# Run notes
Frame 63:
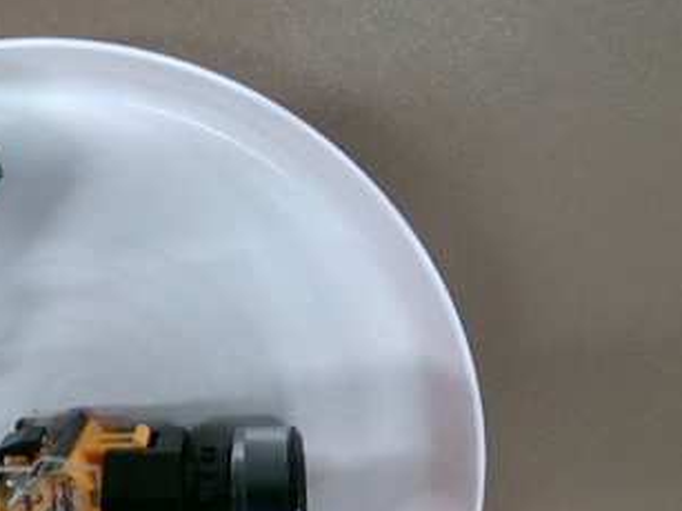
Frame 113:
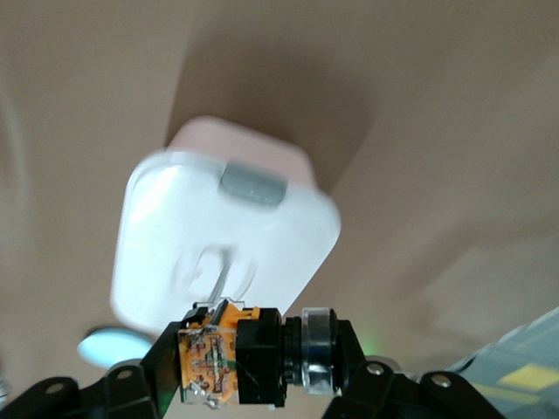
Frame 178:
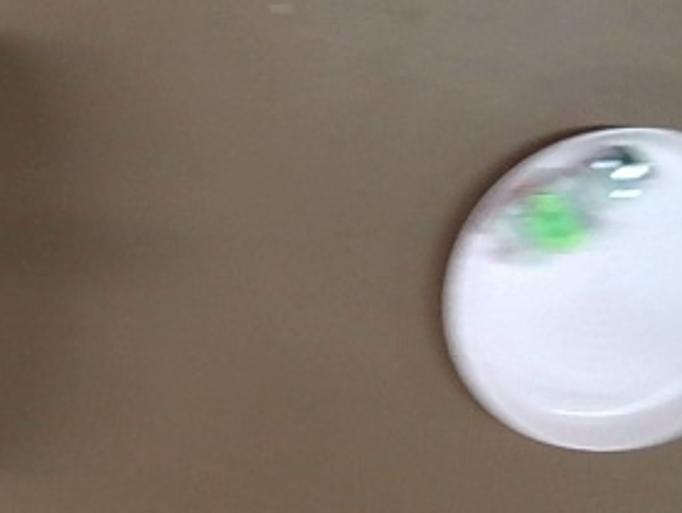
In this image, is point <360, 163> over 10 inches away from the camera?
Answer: yes
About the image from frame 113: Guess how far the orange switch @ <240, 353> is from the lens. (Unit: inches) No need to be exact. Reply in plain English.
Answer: Its depth is about 5 inches.
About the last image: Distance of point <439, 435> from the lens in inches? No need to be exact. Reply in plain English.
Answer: That's 23 inches.
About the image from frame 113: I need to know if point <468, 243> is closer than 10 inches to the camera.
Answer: no
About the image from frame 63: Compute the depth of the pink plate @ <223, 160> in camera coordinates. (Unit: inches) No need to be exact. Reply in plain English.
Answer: Somewhere near 7 inches.
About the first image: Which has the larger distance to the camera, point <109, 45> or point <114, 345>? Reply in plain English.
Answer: The farther one is point <114, 345>.
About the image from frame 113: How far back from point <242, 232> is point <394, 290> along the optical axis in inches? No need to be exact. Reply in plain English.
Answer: by 13 inches
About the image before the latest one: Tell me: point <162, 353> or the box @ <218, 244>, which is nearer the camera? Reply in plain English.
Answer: Point <162, 353>, by the look of it.
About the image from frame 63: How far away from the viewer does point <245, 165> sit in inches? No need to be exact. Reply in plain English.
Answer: I'd say 7 inches.
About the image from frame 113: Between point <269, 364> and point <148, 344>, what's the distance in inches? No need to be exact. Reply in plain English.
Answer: Close to 33 inches.
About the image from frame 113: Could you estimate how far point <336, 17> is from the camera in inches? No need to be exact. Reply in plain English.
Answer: That's 15 inches.
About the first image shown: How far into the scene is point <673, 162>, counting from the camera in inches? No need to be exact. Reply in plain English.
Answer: The depth is 8 inches.
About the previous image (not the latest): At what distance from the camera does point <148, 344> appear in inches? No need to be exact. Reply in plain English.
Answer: Roughly 33 inches.
